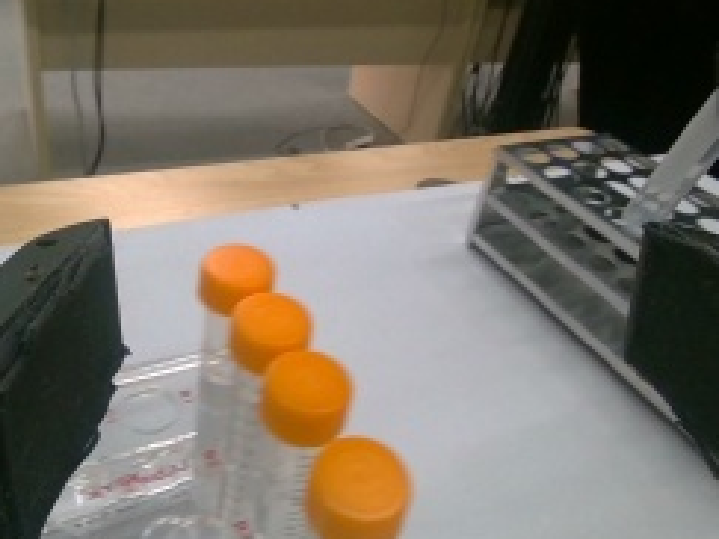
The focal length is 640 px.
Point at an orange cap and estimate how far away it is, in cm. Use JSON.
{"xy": [356, 501], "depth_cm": 12.3}
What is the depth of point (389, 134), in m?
2.223
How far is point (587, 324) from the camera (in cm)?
35.1
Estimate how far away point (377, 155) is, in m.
0.571
